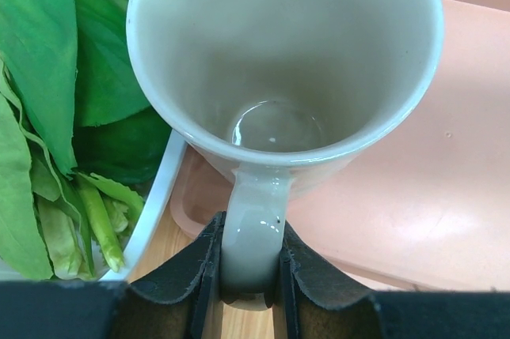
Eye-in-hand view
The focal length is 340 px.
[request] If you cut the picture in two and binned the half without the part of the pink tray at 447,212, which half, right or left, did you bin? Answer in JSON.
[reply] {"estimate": "left"}
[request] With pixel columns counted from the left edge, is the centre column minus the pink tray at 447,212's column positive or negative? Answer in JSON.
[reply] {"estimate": "negative"}
